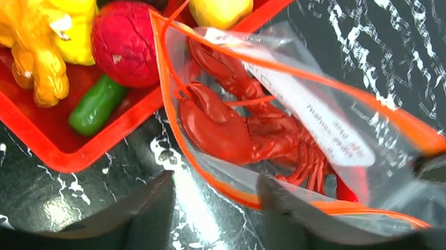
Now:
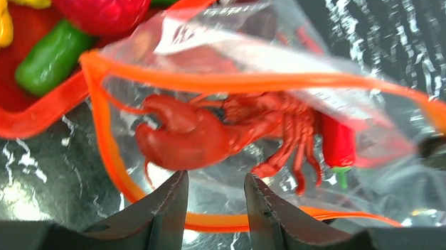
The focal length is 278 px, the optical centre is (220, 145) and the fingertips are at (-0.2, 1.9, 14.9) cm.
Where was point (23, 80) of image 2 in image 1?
[75, 124]
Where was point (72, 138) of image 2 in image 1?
[111, 167]
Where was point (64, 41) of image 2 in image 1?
[106, 91]
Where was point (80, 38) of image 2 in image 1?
[117, 89]
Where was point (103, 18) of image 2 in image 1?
[135, 77]
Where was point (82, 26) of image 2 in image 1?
[120, 81]
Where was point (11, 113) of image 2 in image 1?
[67, 153]
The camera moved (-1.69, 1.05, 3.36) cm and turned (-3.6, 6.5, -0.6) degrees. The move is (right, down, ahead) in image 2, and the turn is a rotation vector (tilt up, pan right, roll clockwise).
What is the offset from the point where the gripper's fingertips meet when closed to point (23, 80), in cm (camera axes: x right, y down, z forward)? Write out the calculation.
Same point in image 1: (75, 124)
Lens distortion: small
Without the rotation = (75, 124) rotated by (3.6, -6.5, 0.6) degrees = (31, 102)
Parallax in y = 102 - 80 = 22 px
Pixels from centre = 102 - 145 = -43 px
Depth = (focal length * move down - pixels from centre * move ahead) / parallax = (278 * 1.05 - (-43) * 3.36) / 22 = (291.9 - (-144.48)) / 22 = 436.38 / 22 = 19.8 cm
Right of the camera ≈ -14.2 cm
Down from the camera ≈ -4.7 cm
Offset = (right, down, depth) - fingertips = (-14.2, -4.7, 19.8) - (-0.2, 1.9, 14.9) = (-14.0, -6.6, 4.9) cm
Between the fingers? no
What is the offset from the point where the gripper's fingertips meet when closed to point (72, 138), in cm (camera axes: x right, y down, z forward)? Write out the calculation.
Same point in image 1: (111, 167)
Lens distortion: small, but there's too little parallax to triangulate reliably
Depth ≈ 23.3 cm
Right of the camera = (x - centre x) * depth / focal length = (72 - 220) * 23.3 / 278 = -12.4 cm
Down from the camera = (y - centre y) * depth / focal length = (138 - 145) * 23.3 / 278 = -0.6 cm
Offset = (right, down, depth) - fingertips = (-12.4, -0.6, 23.3) - (-0.2, 1.9, 14.9) = (-12.2, -2.5, 8.4) cm
Between the fingers? no
